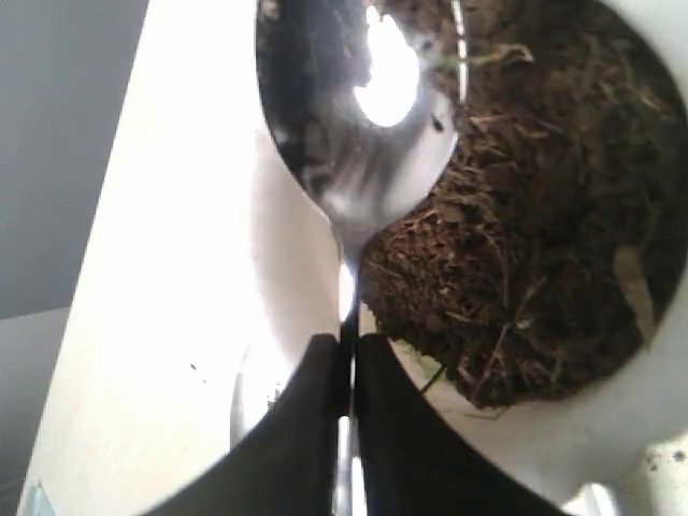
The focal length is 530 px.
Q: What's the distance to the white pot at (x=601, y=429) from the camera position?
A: roughly 6 inches
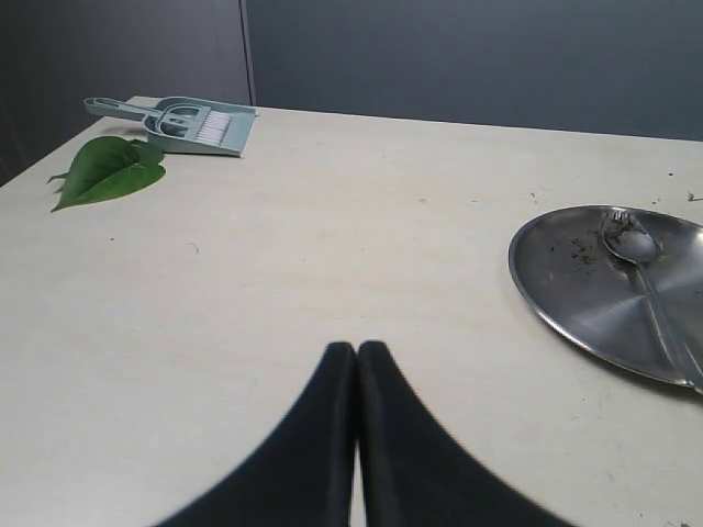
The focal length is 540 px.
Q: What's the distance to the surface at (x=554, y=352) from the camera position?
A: roughly 14 inches
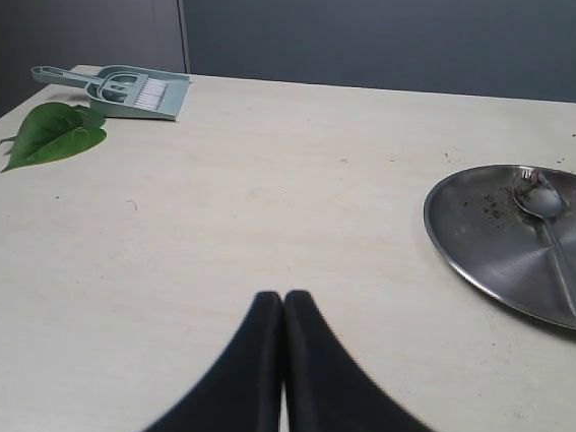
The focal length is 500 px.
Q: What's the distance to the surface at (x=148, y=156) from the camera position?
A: roughly 20 inches
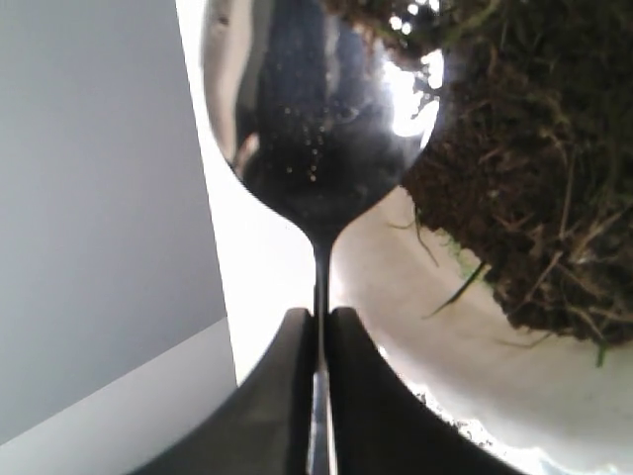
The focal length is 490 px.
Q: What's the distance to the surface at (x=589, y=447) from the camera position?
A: roughly 7 inches
